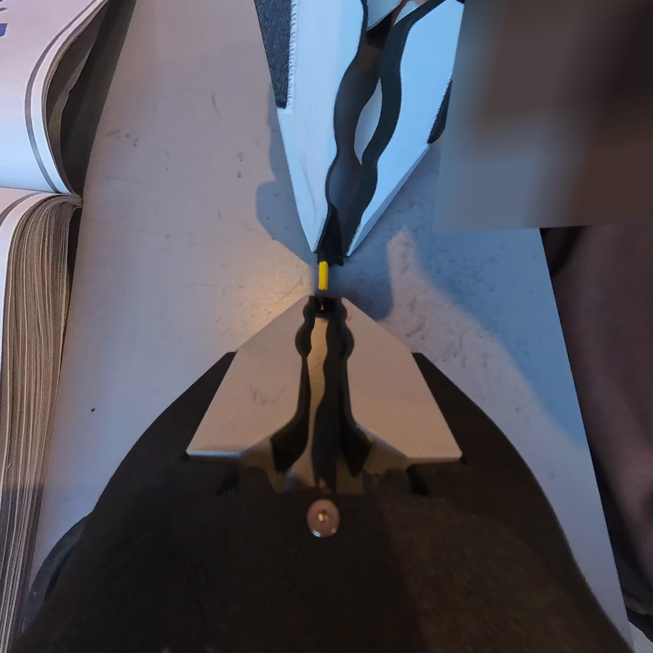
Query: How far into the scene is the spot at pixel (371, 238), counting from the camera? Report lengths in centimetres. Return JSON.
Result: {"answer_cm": 17.3}
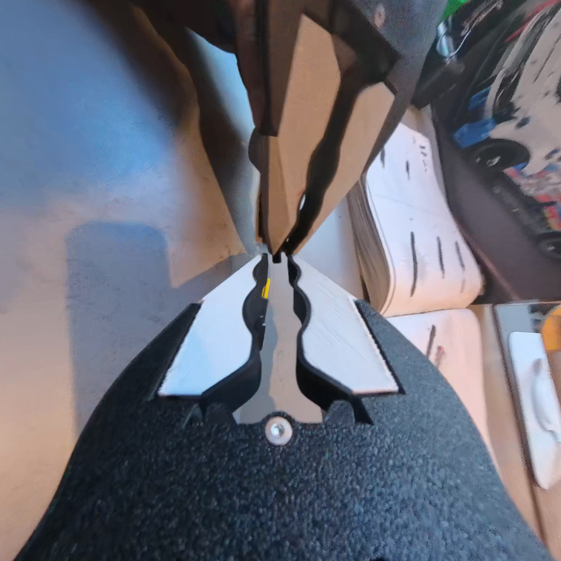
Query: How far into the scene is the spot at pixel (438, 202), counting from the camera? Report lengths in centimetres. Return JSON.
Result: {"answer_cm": 32.2}
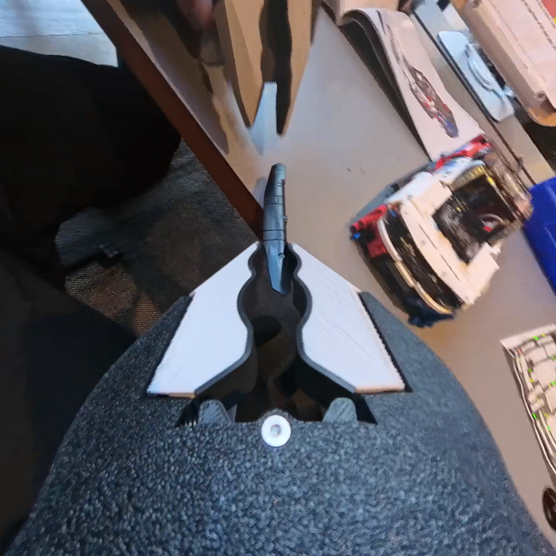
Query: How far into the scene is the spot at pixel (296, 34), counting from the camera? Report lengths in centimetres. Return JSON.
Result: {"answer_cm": 16.7}
